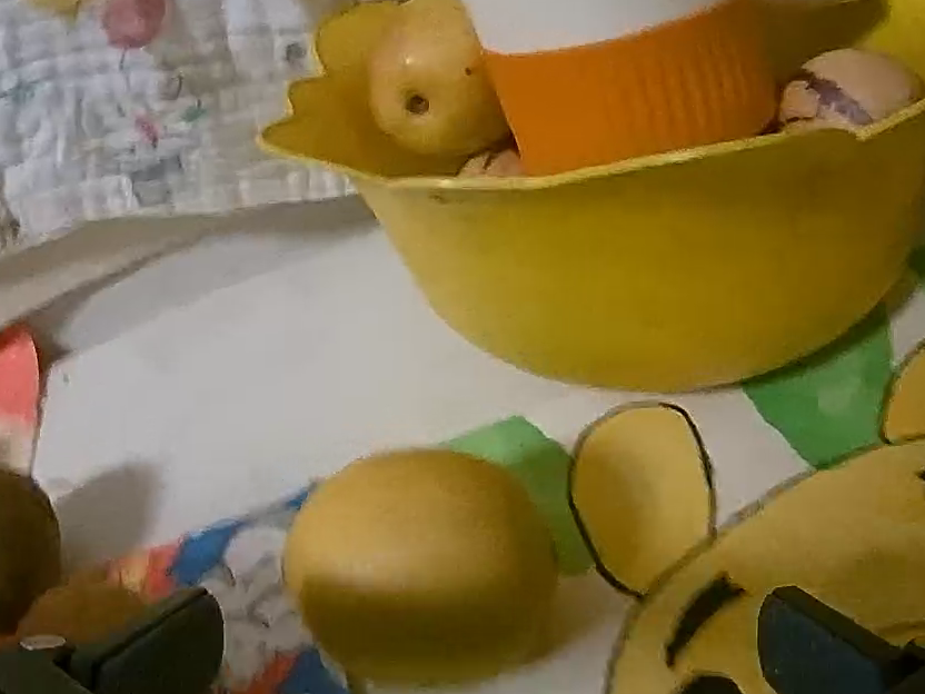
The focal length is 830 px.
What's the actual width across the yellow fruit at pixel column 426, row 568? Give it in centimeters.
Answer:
6.3 centimeters wide.
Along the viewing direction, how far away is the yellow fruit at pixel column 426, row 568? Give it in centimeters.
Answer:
The depth is 16.8 centimeters.
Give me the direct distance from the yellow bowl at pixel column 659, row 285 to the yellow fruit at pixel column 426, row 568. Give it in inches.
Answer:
Straight line: 3.2 inches.
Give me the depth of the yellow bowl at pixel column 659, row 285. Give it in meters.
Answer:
Roughly 0.185 meters.
